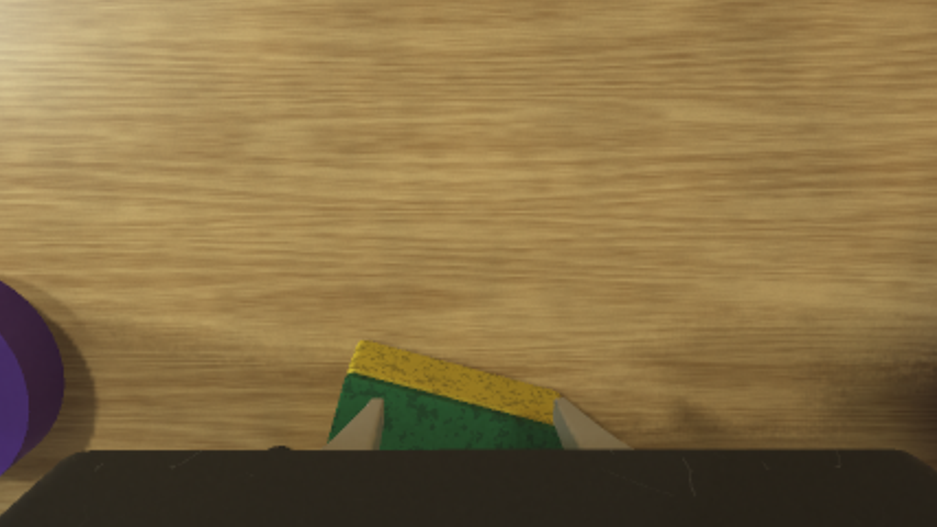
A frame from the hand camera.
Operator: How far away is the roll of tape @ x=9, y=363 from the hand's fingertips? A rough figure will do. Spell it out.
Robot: Eight inches
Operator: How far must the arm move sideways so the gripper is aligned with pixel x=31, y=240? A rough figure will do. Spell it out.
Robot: Eight inches left
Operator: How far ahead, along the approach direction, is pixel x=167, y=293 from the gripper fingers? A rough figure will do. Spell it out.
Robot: Four inches
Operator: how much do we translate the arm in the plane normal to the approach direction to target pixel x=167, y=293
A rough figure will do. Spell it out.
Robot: Five inches left and zero inches up
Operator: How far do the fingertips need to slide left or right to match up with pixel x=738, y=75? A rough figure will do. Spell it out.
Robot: Five inches right
